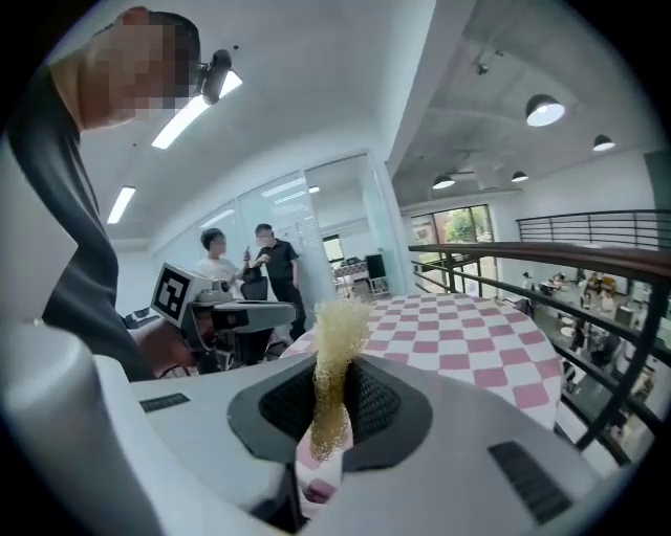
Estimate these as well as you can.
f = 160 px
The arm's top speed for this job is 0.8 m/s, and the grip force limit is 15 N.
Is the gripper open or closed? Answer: Closed around an object.
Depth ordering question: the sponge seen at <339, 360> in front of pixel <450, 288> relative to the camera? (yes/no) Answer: Yes.
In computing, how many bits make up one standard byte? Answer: One standard byte is made up of eight bits.
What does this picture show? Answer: A fisheye view from a gripper shows a bristly yellowish object in its jaws, with a checkered table, a railing over a lower floor, and several people in a bright indoor space.
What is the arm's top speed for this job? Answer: The arm's top speed is 0.8 m/s.
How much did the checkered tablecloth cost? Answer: Can't tell from the photo.
